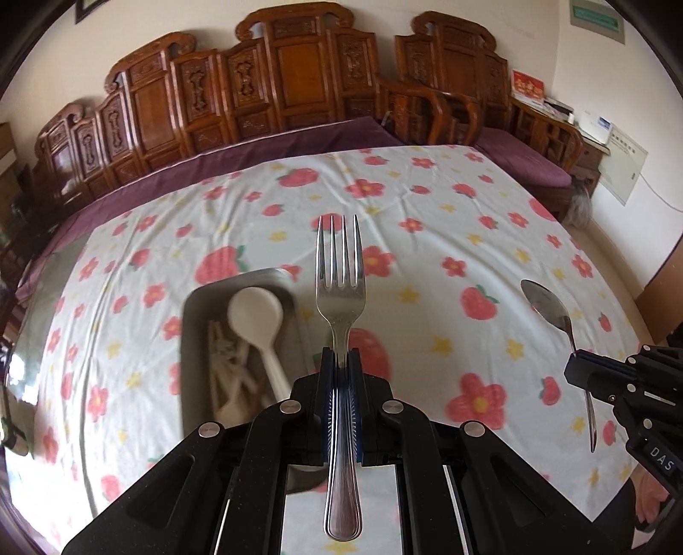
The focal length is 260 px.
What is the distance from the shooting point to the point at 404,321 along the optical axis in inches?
11.00

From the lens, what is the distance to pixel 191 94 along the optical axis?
771 millimetres

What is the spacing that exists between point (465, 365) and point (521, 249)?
232 mm

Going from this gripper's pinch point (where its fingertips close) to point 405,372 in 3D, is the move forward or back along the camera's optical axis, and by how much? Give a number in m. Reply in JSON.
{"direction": "forward", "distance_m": 0.113}

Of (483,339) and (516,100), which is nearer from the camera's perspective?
(483,339)

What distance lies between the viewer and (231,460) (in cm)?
6.2

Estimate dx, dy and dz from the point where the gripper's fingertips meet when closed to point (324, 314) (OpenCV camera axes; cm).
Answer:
(-0.9, -2.2, 1.0)

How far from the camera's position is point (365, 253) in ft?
1.124

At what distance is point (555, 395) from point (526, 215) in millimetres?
343

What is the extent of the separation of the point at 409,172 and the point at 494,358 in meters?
0.393

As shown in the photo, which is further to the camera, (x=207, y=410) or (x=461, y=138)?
(x=461, y=138)

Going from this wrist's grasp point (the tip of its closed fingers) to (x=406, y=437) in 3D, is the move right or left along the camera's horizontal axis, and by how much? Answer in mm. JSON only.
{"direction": "right", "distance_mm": 19}

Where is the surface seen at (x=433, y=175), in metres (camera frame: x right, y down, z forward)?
(0.187, -0.232, 0.471)

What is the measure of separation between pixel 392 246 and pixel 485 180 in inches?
12.70

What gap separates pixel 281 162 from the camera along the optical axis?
20.76 inches

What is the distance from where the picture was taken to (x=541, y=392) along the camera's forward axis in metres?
0.212

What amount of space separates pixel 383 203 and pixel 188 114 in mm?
1066

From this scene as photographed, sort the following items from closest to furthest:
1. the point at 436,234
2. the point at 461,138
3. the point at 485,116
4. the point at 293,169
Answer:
the point at 436,234, the point at 293,169, the point at 461,138, the point at 485,116

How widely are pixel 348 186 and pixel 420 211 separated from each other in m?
0.139

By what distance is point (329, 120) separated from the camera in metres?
0.996

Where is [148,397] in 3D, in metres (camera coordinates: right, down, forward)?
(-0.224, 0.124, 0.226)

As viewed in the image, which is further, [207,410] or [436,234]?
[436,234]

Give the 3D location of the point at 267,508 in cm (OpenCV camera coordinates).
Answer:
(-1.6, 4.7, 4.1)

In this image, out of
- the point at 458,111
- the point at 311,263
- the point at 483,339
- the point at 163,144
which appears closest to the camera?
the point at 483,339

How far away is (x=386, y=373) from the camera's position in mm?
245

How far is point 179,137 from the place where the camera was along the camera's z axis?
2.874 feet

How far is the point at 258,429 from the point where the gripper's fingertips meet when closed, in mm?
68
